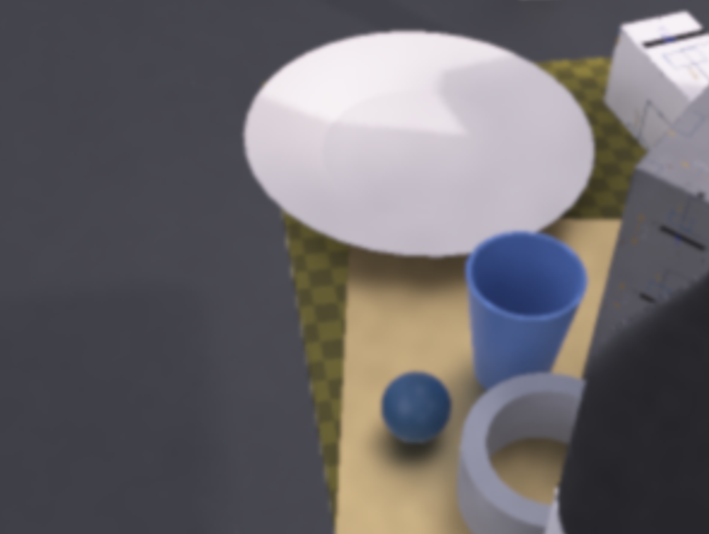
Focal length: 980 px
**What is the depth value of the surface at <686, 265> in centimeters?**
49.5

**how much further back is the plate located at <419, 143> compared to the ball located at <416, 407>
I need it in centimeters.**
21.8

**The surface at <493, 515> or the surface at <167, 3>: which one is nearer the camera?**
surface at <493, 515>

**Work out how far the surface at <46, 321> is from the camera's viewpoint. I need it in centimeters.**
187.3

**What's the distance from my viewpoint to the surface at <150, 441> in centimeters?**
168.5

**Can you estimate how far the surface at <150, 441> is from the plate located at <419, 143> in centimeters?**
105.5

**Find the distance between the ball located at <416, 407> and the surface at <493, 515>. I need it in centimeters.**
8.1

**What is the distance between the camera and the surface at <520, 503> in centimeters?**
50.8

